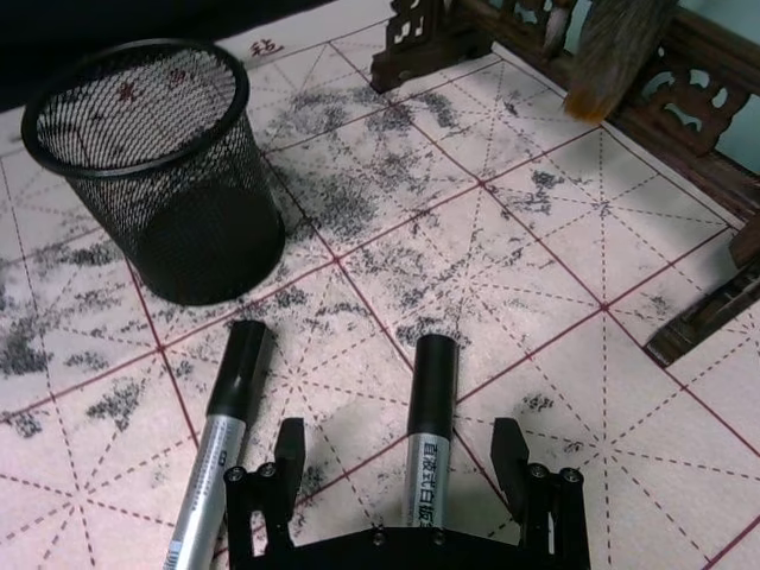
Q1. Tell me if the pen holder at (160, 166) would slide into a 17 cm opening without touching the sides.
A1. Yes.

